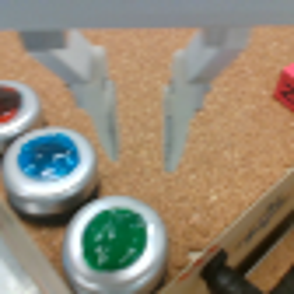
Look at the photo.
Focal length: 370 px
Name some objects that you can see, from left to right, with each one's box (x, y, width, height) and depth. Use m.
1. silver green round container: [0, 80, 42, 74], 0.303 m
2. silver green round container: [4, 126, 94, 91], 0.258 m
3. silver green round container: [63, 196, 105, 98], 0.224 m
4. black plastic part: [203, 252, 59, 42], 0.317 m

